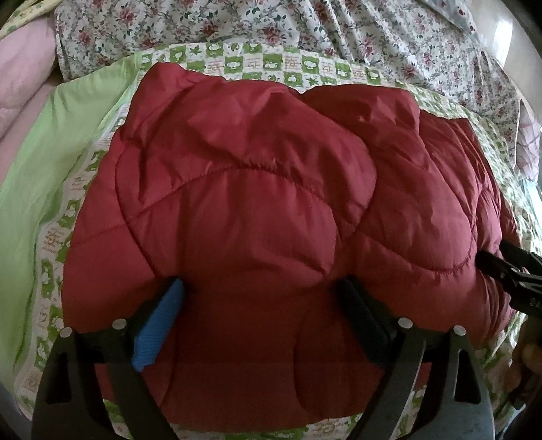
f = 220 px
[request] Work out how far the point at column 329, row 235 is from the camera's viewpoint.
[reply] ~10.9 centimeters.
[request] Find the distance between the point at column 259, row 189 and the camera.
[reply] ~11.6 centimeters.
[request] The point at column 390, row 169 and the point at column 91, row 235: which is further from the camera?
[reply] The point at column 390, row 169.
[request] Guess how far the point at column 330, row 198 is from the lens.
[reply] ~12.1 centimeters.
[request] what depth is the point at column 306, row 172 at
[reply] ~12.7 centimeters.
